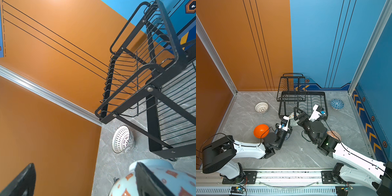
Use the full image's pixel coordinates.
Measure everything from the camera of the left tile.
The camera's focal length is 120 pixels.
Which one is closer up, the spot at pixel (106, 10) or the spot at pixel (42, 163)? Tell me briefly.
The spot at pixel (106, 10).

what is distance of the spot at pixel (136, 170) to the camera
Tell me briefly.
3.8 in from the camera.

Who's farther from the camera here, the spot at pixel (62, 145) or the spot at pixel (184, 45)? Answer in a sentence.
The spot at pixel (62, 145) is further away.

